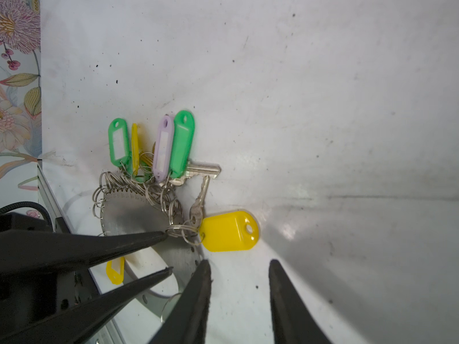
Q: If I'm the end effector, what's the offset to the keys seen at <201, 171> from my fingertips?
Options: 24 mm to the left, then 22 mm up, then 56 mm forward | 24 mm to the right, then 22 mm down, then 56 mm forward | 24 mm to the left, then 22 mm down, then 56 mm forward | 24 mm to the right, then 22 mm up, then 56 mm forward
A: 24 mm to the left, then 22 mm up, then 56 mm forward
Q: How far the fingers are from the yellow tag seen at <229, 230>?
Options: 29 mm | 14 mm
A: 29 mm
